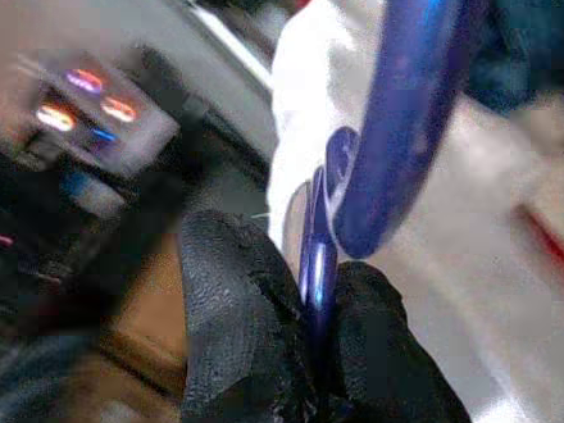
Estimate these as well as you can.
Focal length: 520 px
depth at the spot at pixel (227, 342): 6 centimetres
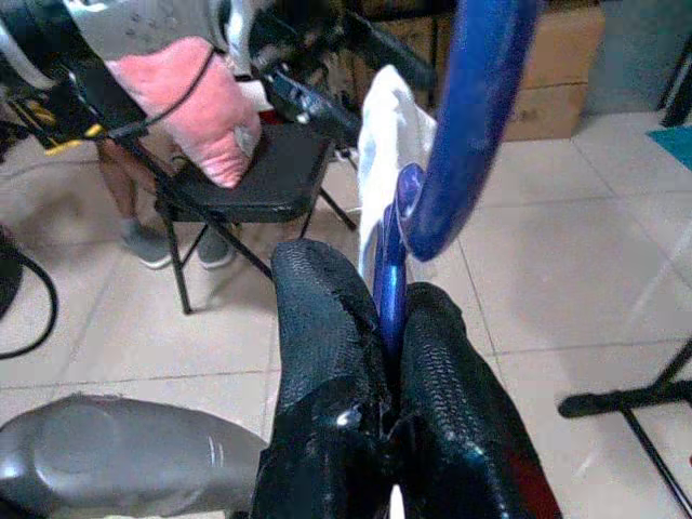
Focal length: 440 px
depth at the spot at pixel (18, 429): 29 centimetres
